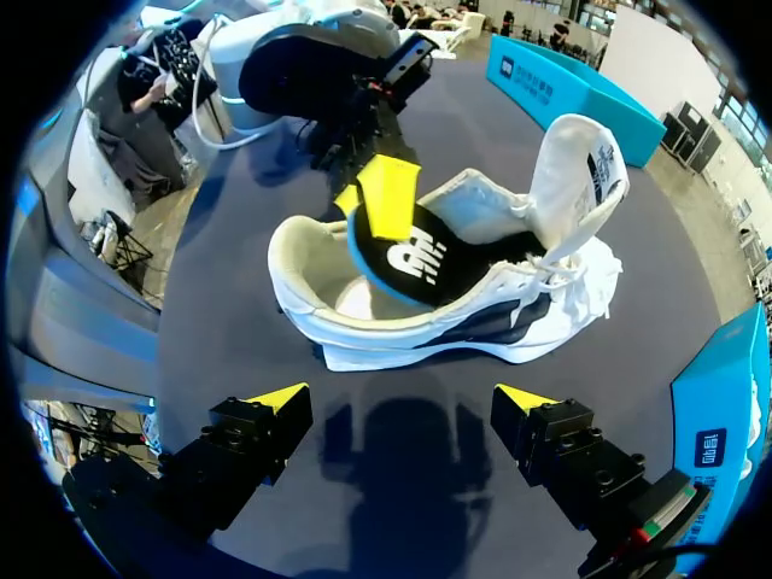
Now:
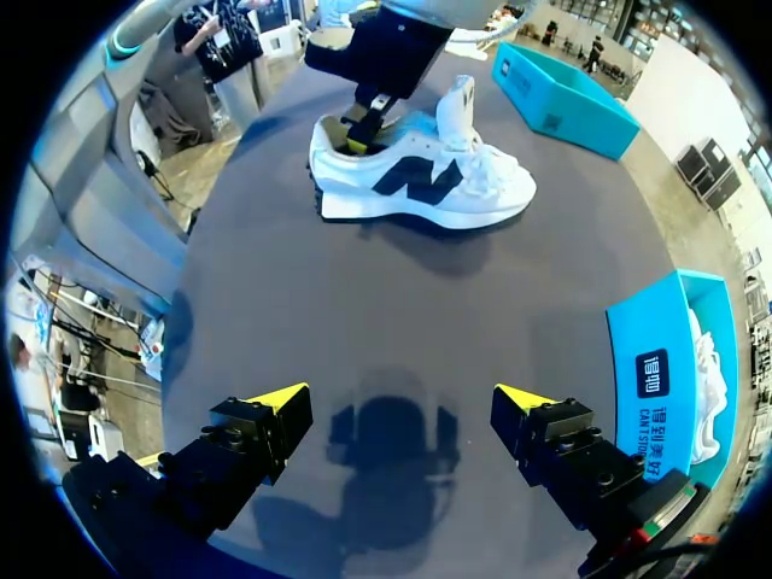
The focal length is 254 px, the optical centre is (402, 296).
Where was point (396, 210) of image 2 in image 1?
[446, 350]
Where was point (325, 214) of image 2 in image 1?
[331, 366]
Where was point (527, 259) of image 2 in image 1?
[606, 362]
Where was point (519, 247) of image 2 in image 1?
[597, 348]
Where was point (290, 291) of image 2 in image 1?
[314, 480]
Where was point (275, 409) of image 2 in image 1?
on the gripper
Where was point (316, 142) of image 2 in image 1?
[283, 285]
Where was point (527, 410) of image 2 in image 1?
on the gripper
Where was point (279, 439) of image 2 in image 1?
on the gripper
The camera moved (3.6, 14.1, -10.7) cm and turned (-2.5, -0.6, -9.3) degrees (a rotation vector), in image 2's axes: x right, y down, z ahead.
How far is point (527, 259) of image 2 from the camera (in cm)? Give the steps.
Match in image 1: (606, 362)
Lens distortion: too large to triangulate
Depth ≈ 30.2 cm
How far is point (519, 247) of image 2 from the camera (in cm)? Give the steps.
Match in image 1: (597, 348)
Lens distortion: too large to triangulate
Depth ≈ 30.8 cm
